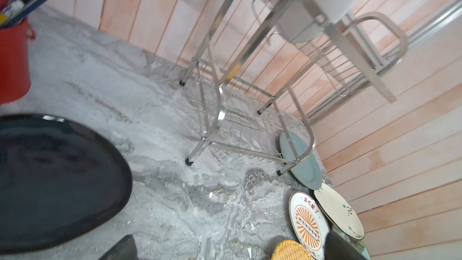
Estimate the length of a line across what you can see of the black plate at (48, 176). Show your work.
Real size ≈ 17.0 cm
Edge pixels: (48, 115), (48, 246)
Size in the image = 246 - 115 = 131 px
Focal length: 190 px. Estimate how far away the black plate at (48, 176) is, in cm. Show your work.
Depth = focal length · real size / size in the image = 190 · 17.0 / 131 = 24.7 cm
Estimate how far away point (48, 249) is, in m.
0.225
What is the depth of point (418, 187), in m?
0.653
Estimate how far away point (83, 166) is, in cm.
28.2
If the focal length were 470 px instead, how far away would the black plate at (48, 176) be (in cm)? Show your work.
Depth = focal length · real size / size in the image = 470 · 17.0 / 131 = 61.0 cm
